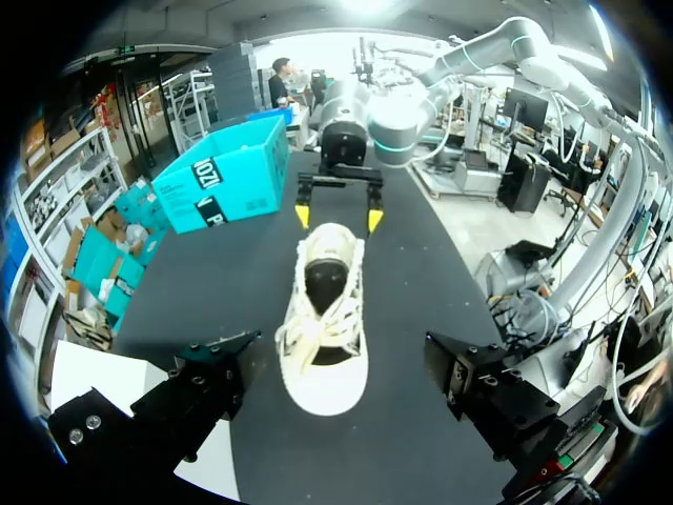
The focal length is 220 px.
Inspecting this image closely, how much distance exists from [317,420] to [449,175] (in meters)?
2.339

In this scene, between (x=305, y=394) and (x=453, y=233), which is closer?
(x=305, y=394)

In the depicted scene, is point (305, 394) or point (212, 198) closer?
point (305, 394)

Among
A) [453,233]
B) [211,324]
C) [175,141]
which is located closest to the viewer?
[211,324]

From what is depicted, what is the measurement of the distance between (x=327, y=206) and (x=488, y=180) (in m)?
1.939

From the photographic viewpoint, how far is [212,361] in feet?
0.203

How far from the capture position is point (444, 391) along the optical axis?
0.251 feet

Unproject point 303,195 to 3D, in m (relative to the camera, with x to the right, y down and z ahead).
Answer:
(-0.059, -0.095, 0.320)

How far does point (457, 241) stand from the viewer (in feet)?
4.649

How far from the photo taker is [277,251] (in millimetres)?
384

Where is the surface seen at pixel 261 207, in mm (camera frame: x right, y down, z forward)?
(-177, -111, 452)

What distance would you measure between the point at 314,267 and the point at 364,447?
21.1 centimetres

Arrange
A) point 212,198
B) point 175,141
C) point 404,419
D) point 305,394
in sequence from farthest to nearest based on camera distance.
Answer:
point 175,141 → point 212,198 → point 404,419 → point 305,394

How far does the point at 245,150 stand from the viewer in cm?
35.5

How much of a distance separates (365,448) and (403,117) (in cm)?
55.6

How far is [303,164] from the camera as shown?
2.132 feet

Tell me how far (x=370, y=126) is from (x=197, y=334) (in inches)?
20.05

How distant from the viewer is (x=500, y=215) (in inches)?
64.55

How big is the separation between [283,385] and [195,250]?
1.134 feet

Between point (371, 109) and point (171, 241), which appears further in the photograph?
point (171, 241)

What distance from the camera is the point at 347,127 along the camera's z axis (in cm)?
28.1

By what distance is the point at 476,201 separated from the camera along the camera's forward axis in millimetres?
1780

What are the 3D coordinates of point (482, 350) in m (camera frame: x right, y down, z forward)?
(0.056, 0.037, 0.072)
